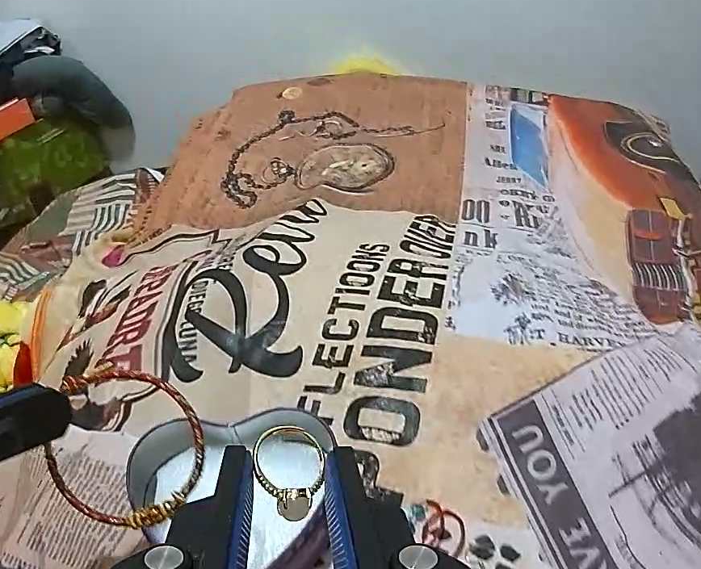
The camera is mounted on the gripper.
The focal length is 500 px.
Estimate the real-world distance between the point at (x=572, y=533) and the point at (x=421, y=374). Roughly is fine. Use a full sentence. The distance of the point at (x=572, y=533) from the point at (x=421, y=374) is about 120 millimeters.
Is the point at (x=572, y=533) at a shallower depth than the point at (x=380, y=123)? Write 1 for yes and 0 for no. 1
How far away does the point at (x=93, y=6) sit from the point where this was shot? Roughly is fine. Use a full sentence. Seen from the camera, the point at (x=93, y=6) lies at a depth of 1384 millimeters.
